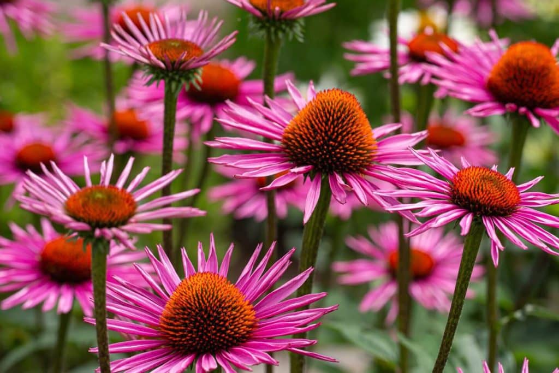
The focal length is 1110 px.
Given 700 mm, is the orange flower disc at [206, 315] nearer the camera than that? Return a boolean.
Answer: True
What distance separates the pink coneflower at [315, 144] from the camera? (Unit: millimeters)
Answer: 435 mm
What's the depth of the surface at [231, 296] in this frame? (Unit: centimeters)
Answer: 40.7 cm
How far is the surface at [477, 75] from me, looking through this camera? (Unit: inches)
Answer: 21.2 in
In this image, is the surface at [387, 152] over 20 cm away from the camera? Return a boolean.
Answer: True
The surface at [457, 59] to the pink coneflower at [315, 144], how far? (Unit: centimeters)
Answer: 13.8 cm
